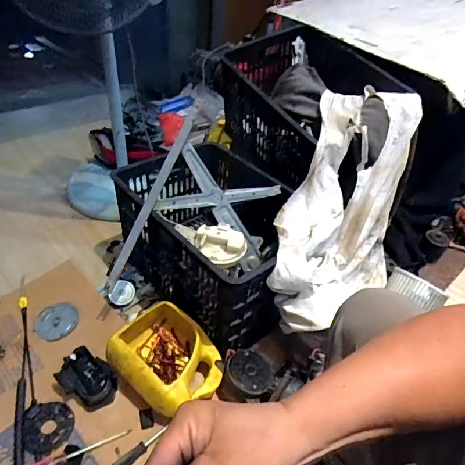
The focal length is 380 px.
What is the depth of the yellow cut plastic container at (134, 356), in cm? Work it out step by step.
Opposite edges: (142, 313), (210, 398)
Physical size ≈ 22.8 cm
Apparent size = √((210 - 142)² + (398 - 313)²) = 109 px
Distance from the camera = focal length · physical size / apparent size = 380 · 22.8 / 109 = 79.5 cm
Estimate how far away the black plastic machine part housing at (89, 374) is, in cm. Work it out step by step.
Opposite edges: (63, 360), (114, 399)
Physical size ≈ 13.2 cm
Apparent size = √((114 - 63)² + (399 - 360)²) = 64 px
Distance from the camera = focal length · physical size / apparent size = 380 · 13.2 / 64 = 78.4 cm
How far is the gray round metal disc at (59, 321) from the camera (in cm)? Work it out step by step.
Opposite edges: (34, 321), (78, 321)
Physical size ≈ 10.6 cm
Apparent size = 78 - 34 = 44 px
Distance from the camera = focal length · physical size / apparent size = 380 · 10.6 / 44 = 91.5 cm
